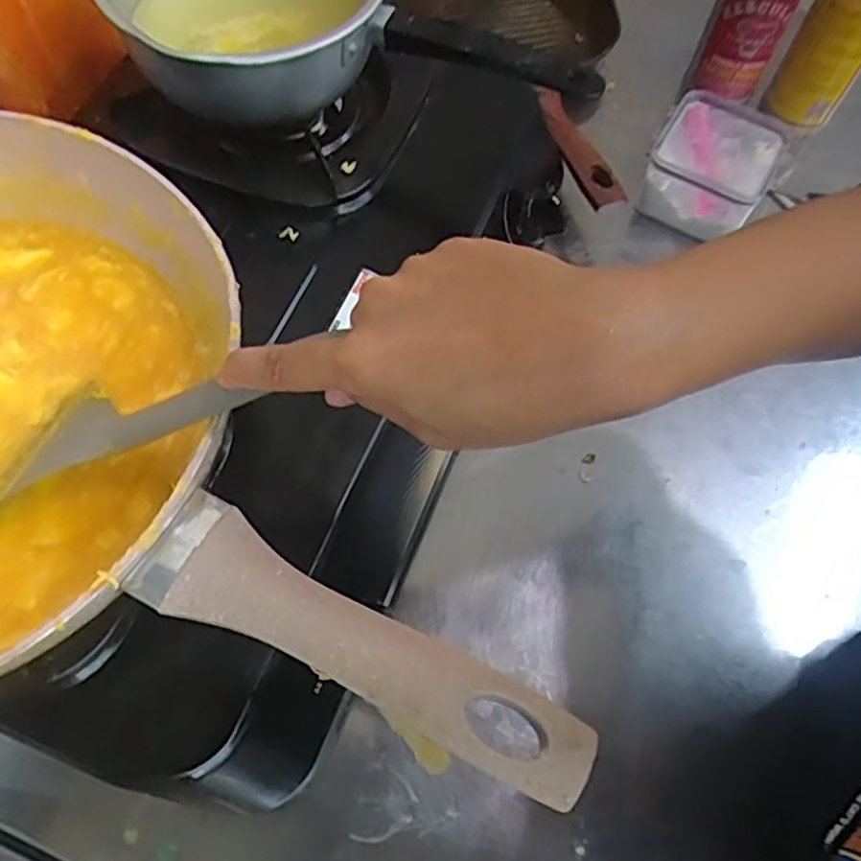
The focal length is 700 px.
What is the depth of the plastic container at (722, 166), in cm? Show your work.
Endpoints: (744, 104), (683, 233)
Physical size ≈ 13.1 cm
Size in the image = sqrt((744 - 683)^2 + (233 - 104)^2) = 143 px
Depth = focal length * physical size / size in the image = 700 * 13.1 / 143 = 64.1 cm
